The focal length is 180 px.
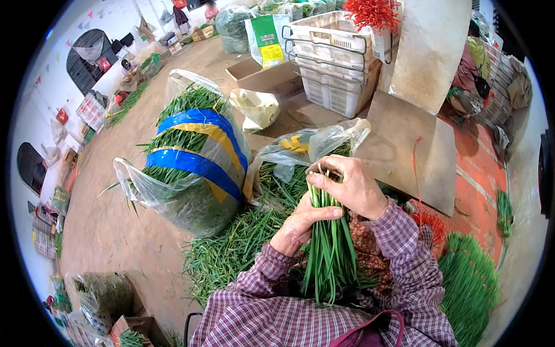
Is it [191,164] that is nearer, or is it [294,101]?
[191,164]

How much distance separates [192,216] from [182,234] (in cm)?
49.6

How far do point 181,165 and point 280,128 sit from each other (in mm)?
785

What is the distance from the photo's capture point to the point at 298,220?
11.30 inches

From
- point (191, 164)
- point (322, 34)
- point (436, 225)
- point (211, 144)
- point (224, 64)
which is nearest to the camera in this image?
point (191, 164)

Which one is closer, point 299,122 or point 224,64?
point 299,122

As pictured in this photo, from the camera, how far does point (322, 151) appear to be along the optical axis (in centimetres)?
54.7

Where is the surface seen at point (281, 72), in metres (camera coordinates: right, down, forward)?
(-0.008, -0.650, 1.000)

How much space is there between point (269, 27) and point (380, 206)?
1309 millimetres

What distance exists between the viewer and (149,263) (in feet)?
2.750

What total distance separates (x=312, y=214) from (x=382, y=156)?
39.0cm

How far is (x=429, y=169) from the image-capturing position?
46.5 cm

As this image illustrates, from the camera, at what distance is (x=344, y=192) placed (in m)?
0.243

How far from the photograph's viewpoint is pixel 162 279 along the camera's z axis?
2.562ft

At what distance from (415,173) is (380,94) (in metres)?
0.386

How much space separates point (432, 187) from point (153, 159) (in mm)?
951

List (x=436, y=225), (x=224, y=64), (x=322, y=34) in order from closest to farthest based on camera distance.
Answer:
(x=436, y=225) < (x=322, y=34) < (x=224, y=64)

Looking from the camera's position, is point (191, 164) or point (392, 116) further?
point (392, 116)

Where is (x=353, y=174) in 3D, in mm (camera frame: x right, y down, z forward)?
(101, -1, 241)

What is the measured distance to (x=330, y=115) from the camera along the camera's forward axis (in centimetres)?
115.2

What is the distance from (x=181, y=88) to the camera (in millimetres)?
609

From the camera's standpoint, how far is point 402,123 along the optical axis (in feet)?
1.820

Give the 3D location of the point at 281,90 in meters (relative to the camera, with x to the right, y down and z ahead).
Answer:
(-0.005, -0.577, 1.125)
